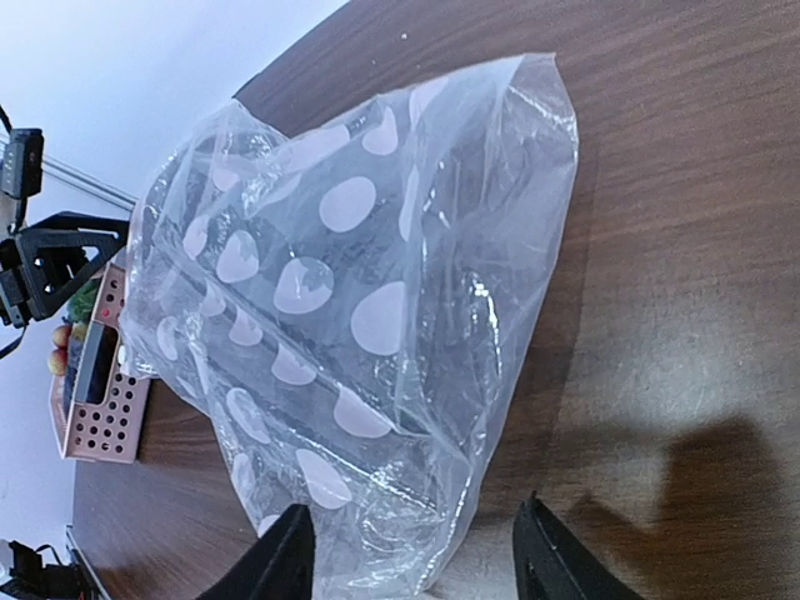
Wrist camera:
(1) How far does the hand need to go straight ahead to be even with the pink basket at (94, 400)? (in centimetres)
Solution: ~19.6 centimetres.
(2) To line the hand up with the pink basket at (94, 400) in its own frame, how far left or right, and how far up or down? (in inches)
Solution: 12.0 inches left / 5.3 inches down.
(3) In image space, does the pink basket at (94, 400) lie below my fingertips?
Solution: No.
